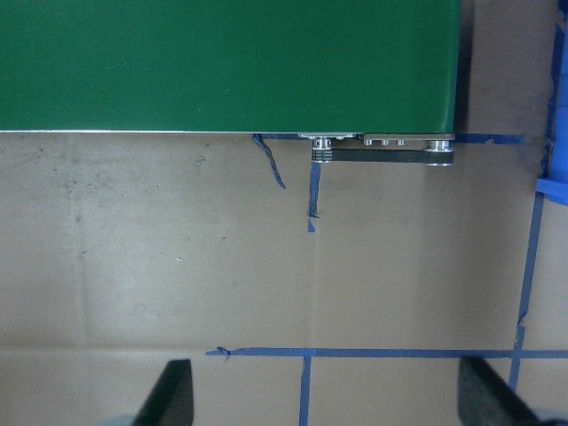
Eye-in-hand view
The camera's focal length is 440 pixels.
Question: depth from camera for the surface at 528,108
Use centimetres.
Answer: 44.0 centimetres

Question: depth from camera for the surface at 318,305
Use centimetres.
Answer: 47.9 centimetres

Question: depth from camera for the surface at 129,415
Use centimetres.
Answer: 50.3 centimetres

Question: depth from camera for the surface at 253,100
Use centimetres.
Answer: 36.8 centimetres

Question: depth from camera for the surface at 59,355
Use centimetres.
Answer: 48.8 centimetres

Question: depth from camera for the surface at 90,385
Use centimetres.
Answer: 49.5 centimetres

